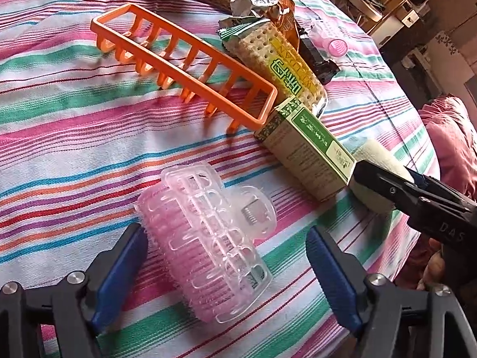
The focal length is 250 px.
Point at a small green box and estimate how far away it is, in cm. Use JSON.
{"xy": [296, 137], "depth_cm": 15.7}
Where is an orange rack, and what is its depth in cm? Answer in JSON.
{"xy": [128, 50], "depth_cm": 14.0}
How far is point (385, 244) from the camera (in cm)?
18.8
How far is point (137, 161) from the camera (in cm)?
13.1
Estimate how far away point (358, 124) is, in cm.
25.7
